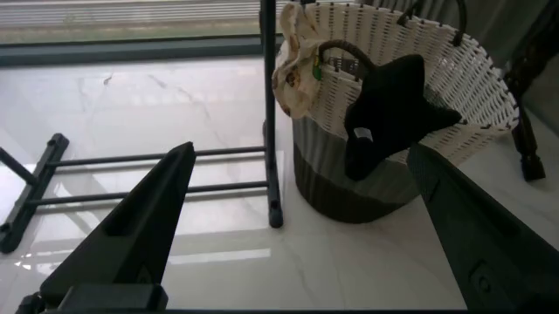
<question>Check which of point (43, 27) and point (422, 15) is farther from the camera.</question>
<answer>point (43, 27)</answer>
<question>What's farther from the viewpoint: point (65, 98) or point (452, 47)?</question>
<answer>point (65, 98)</answer>
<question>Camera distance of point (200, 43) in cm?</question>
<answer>130.2</answer>
